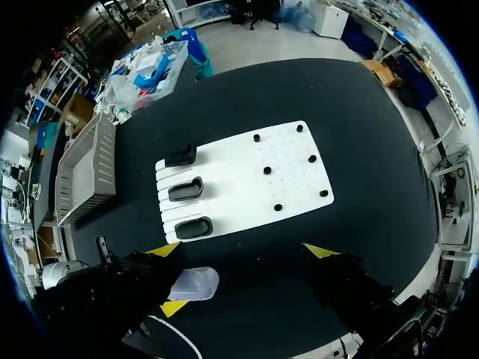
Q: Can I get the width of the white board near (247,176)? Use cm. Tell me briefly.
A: Roughly 16.0 centimetres.
